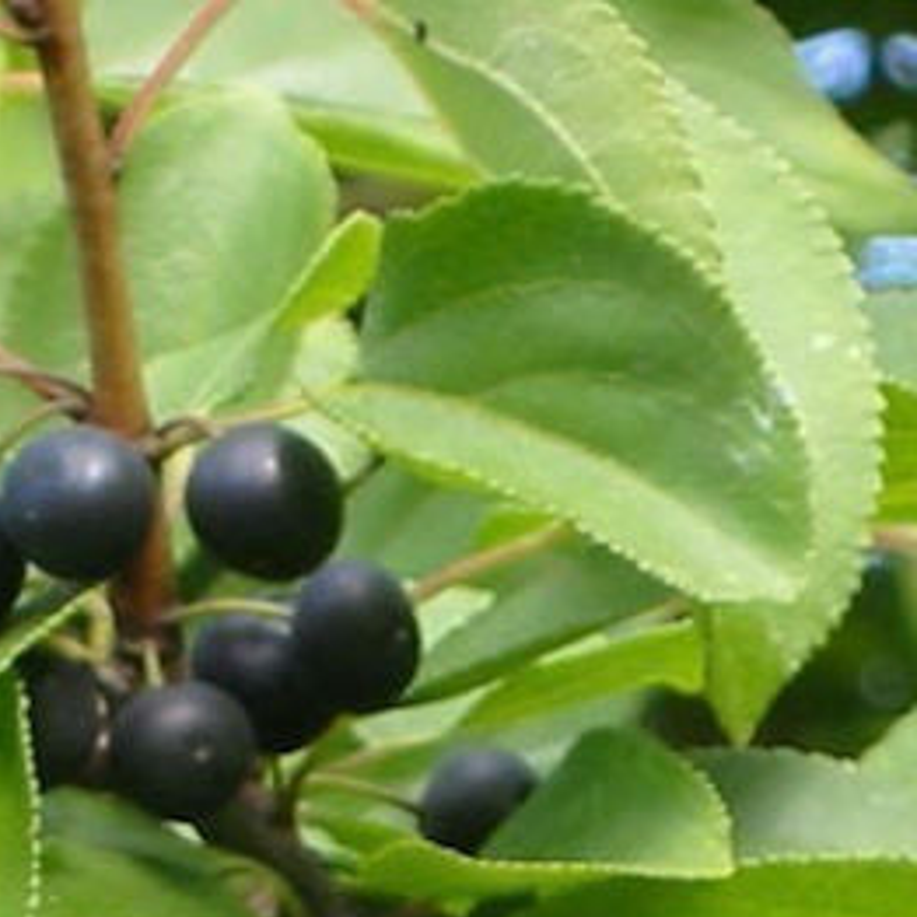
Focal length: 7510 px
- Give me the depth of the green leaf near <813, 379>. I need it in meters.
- 0.368 m.
